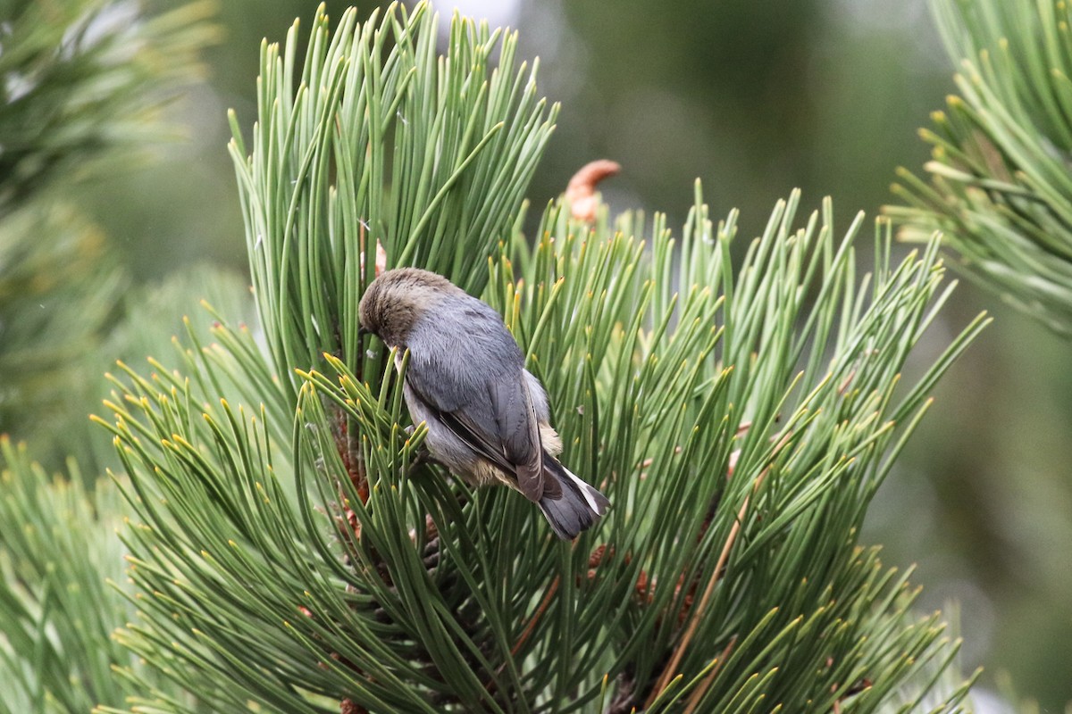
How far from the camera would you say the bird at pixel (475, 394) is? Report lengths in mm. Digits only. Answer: 462
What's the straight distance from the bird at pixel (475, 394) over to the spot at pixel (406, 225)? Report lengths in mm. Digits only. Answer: 57
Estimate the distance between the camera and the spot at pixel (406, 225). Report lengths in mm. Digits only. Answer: 439
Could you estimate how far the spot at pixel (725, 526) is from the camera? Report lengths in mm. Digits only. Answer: 428
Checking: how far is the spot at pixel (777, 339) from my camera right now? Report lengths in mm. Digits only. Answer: 448
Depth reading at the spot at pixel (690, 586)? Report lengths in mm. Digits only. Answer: 439
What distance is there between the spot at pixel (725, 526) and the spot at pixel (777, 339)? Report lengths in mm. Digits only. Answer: 58
